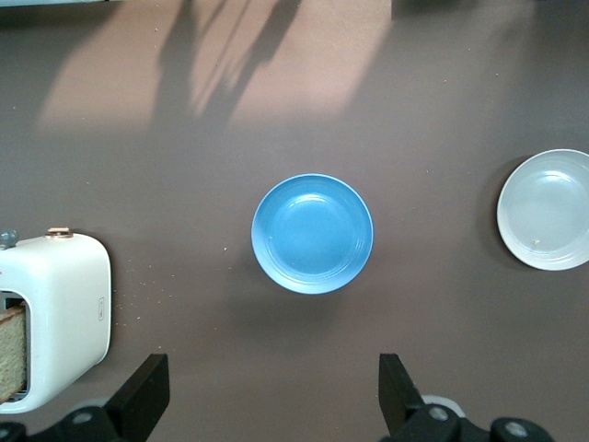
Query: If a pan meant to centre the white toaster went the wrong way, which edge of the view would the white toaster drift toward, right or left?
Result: left
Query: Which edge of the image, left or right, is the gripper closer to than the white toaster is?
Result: right
